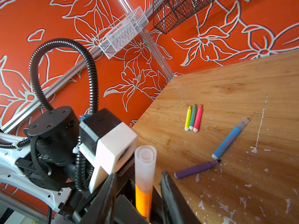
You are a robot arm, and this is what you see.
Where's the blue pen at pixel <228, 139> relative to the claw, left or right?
right

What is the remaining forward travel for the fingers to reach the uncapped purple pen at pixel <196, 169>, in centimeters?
16.4 centimeters

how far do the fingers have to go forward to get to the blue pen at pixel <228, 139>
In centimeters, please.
19.2 centimeters

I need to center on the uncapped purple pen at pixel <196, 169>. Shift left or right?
right

